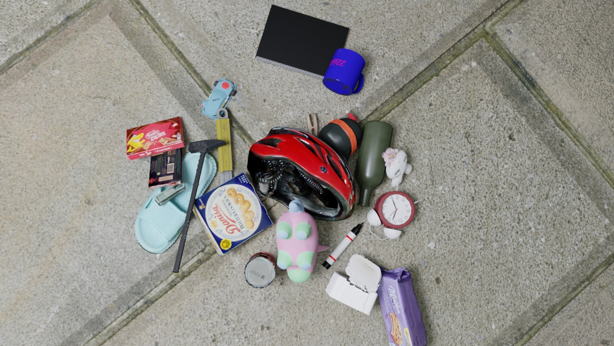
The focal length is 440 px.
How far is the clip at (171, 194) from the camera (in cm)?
100.6
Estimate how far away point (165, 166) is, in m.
1.028
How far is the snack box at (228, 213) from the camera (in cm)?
103.5
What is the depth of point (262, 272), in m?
0.981
